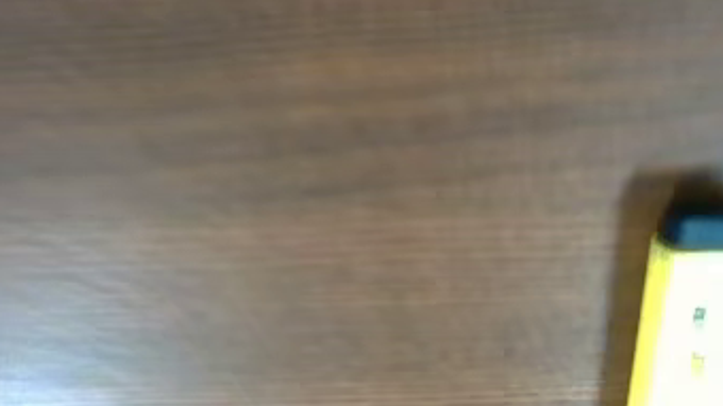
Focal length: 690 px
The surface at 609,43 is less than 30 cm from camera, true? yes
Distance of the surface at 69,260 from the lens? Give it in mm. In camera coordinates, the surface at 69,260 has a depth of 173 mm.
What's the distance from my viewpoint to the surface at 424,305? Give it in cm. From where the picture was taken, the surface at 424,305 is about 17 cm away.
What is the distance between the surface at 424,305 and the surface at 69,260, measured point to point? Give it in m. Between the surface at 424,305 and the surface at 69,260, the distance is 0.09 m.
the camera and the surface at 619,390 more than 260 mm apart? no
